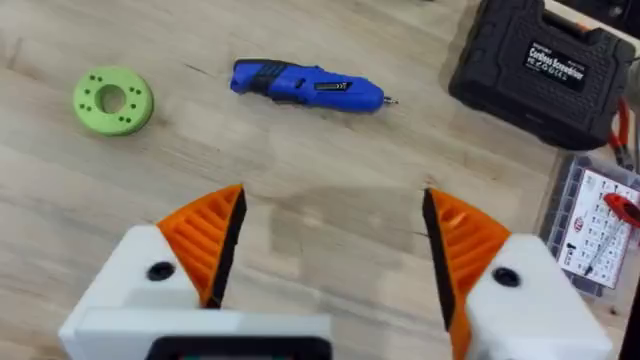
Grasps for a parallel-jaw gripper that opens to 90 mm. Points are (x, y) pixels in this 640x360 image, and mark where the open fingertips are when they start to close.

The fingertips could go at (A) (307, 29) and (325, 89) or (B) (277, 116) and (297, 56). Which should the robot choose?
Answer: B

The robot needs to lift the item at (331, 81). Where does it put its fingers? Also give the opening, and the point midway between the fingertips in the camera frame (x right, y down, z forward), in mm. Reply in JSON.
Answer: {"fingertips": [[304, 114], [312, 62]], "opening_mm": 74, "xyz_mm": [-21, -120, 501]}

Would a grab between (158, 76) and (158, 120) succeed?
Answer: No

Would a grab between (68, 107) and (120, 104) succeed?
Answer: Yes

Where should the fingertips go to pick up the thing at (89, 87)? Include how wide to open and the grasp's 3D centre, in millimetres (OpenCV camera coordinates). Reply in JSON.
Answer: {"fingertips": [[118, 102], [141, 68]], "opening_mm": 54, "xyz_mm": [-256, -118, 481]}

